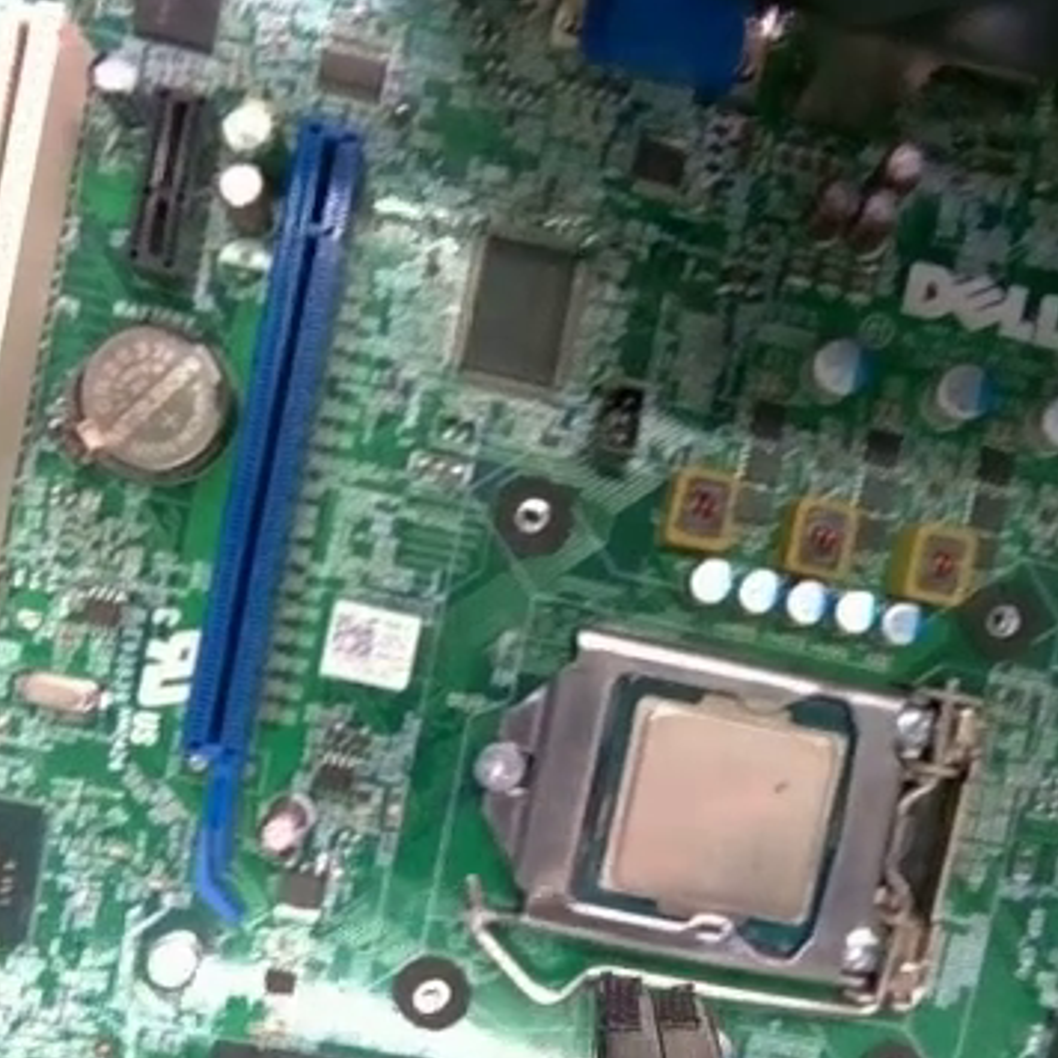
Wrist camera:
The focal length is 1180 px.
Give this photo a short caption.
Close-up of a Dell computer motherboard
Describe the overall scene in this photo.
A green Dell circuit board fills the view, with a processor held in a metal-framed socket at the lower right. A long blue expansion slot runs down the left side beside a round coin battery. Capacitors, chips and other small components are spread across the board, and dark gripper tips show at the bottom edge.
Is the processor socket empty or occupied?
Occupied
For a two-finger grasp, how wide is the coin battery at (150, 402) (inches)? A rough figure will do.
1
